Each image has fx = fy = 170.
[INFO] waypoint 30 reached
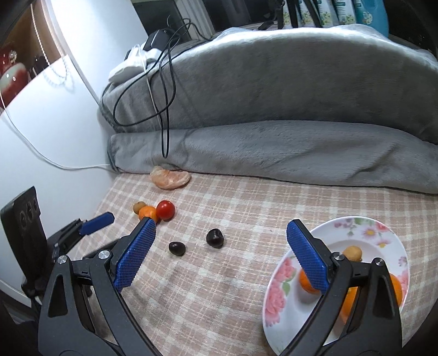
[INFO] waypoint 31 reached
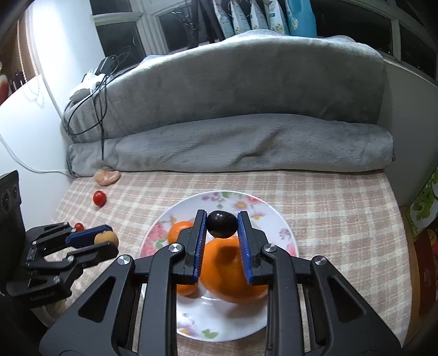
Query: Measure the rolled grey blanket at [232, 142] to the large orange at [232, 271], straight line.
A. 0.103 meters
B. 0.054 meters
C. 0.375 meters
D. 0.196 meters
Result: D
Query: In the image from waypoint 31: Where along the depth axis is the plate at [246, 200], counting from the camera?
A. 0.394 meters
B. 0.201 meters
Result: B
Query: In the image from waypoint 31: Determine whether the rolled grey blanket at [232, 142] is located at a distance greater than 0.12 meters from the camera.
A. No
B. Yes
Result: B
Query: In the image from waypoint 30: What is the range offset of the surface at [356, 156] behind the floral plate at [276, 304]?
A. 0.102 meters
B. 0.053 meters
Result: B
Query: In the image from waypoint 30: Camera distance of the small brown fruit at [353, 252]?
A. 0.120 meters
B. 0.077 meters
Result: A
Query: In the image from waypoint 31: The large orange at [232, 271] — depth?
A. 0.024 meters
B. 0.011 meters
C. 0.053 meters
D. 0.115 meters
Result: D
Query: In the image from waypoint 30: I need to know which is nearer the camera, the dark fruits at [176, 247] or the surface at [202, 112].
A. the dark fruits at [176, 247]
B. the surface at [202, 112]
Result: A
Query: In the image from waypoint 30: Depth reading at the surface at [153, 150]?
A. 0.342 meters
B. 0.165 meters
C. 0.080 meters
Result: A
